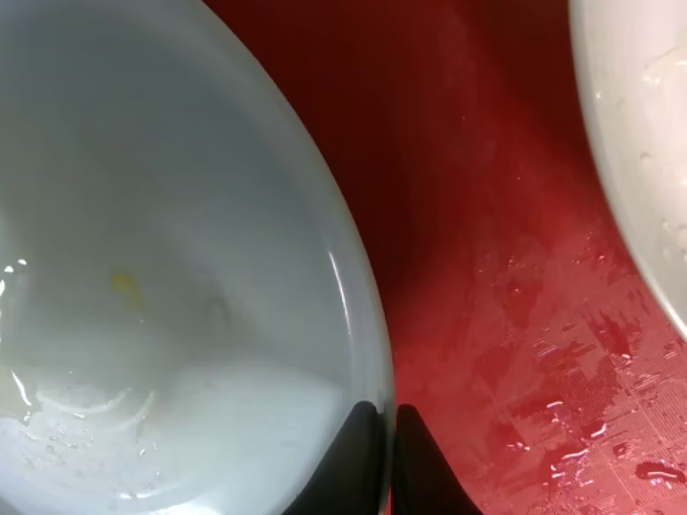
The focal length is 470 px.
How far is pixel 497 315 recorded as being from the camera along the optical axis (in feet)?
0.321

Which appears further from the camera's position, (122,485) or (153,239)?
(122,485)

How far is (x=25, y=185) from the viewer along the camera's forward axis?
0.119 meters

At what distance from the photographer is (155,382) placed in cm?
12.4

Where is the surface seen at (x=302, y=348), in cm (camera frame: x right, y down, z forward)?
(-0.9, 2.1, 10.9)

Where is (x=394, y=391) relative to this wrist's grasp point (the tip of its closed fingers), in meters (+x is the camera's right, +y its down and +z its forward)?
(0.004, -0.004, 0.012)

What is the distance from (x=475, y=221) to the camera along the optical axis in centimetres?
9.4

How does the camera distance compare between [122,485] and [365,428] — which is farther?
[122,485]

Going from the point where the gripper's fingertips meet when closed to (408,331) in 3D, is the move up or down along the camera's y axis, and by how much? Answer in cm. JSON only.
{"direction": "up", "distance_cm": 1.8}

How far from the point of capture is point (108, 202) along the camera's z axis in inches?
4.47

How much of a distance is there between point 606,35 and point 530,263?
4.4cm

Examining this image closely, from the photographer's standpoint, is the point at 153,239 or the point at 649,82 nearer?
the point at 649,82

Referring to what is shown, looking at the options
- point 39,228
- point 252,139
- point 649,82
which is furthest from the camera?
point 39,228

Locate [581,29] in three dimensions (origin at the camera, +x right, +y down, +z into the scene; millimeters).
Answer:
(41, -39, 76)

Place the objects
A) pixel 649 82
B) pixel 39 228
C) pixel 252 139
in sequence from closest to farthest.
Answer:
pixel 649 82
pixel 252 139
pixel 39 228

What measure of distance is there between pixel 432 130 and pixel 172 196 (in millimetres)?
60

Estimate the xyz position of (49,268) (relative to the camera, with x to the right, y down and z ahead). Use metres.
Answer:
(-0.074, 0.003, 0.124)

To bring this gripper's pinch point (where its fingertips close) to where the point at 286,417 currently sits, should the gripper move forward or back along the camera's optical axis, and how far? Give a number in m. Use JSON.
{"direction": "forward", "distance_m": 0.021}

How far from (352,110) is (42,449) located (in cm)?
12.9

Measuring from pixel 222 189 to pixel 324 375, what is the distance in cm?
4.8

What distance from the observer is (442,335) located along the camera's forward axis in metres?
0.102

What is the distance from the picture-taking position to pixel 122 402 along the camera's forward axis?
12.8cm

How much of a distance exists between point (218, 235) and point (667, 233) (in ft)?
0.297

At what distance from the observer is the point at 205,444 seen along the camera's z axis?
0.125m

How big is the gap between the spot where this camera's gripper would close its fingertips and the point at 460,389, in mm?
22

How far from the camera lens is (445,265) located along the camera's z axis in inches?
3.86

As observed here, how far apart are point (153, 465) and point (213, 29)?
4.39 inches
